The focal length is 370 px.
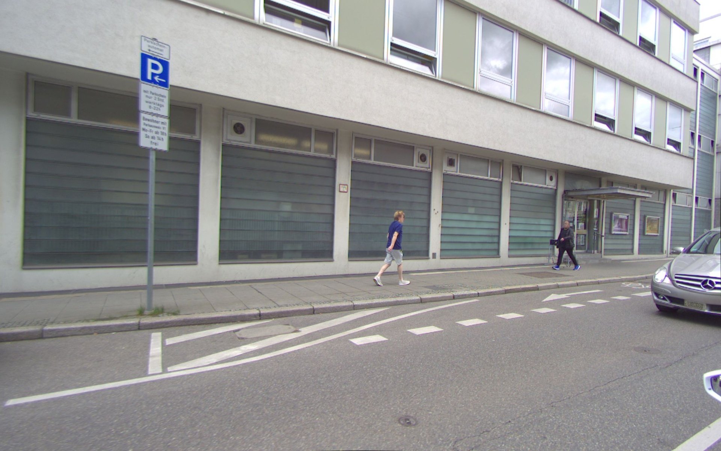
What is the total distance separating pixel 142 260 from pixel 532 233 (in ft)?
43.8

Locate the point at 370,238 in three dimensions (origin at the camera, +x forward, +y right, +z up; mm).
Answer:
(10811, 224, -275)

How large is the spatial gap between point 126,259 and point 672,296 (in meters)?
10.6

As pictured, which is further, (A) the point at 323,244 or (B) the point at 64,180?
(A) the point at 323,244

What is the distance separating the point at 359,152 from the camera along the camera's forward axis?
33.9 feet

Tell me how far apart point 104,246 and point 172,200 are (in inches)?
59.9

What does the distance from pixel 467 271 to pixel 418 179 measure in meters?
3.12

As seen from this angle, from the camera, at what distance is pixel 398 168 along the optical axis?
11048mm

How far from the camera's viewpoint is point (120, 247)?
7538 millimetres

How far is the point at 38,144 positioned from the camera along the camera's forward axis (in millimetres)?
6803

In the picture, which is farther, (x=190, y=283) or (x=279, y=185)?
(x=279, y=185)

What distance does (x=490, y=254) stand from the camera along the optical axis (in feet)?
43.6

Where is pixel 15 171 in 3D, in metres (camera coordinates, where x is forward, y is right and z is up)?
(6.62, -6.22, 0.98)

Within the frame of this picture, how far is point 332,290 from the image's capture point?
295 inches

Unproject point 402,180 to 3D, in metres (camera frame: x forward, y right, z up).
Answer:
(11.23, 1.20, 1.38)

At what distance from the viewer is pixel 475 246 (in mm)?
12976

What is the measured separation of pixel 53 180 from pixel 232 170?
3.26 m

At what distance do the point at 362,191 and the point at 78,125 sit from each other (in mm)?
6484

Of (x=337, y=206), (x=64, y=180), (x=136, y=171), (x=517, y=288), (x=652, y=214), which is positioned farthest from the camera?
(x=652, y=214)

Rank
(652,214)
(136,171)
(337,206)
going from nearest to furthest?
(136,171) < (337,206) < (652,214)

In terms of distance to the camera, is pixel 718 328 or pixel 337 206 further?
pixel 337 206

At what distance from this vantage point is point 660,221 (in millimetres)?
20504

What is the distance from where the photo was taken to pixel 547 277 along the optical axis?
1022 centimetres
